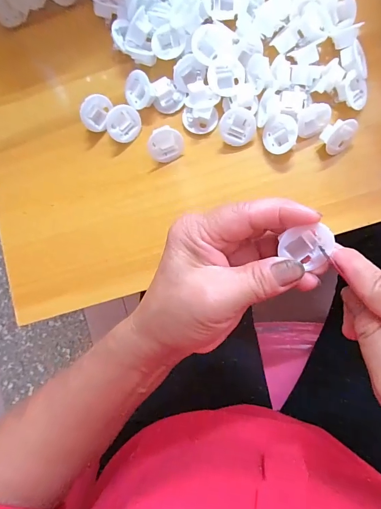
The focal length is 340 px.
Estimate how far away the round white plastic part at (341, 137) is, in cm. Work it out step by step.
Endpoints: (322, 142), (358, 123)
True size ≈ 3.6 cm
Size in pixels = √((358 − 322)² + (142 − 123)²) = 41 px
Distance = focal length × true size ÷ size in pixels = 340 × 3.6 ÷ 41 = 29.9 cm
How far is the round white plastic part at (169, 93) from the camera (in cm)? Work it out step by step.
Endpoints: (165, 76), (165, 114)
True size ≈ 3.5 cm
Size in pixels = 114 − 76 = 38 px
Distance = focal length × true size ÷ size in pixels = 340 × 3.5 ÷ 38 = 31.3 cm
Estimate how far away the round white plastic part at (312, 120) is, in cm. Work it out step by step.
Endpoints: (314, 103), (314, 136)
True size ≈ 3.0 cm
Size in pixels = 136 − 103 = 33 px
Distance = focal length × true size ÷ size in pixels = 340 × 3.0 ÷ 33 = 30.9 cm
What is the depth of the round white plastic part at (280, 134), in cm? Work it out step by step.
Endpoints: (280, 113), (280, 155)
True size ≈ 3.7 cm
Size in pixels = 155 − 113 = 42 px
Distance = focal length × true size ÷ size in pixels = 340 × 3.7 ÷ 42 = 30.0 cm
